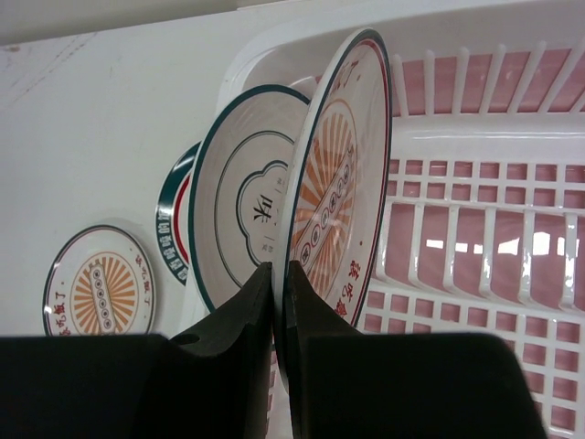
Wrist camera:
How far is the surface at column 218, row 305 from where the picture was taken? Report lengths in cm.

About 20.0 cm

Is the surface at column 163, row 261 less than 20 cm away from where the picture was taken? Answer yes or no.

No

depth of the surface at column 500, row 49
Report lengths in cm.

About 20.9 cm

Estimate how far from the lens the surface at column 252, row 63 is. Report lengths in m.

About 0.231 m

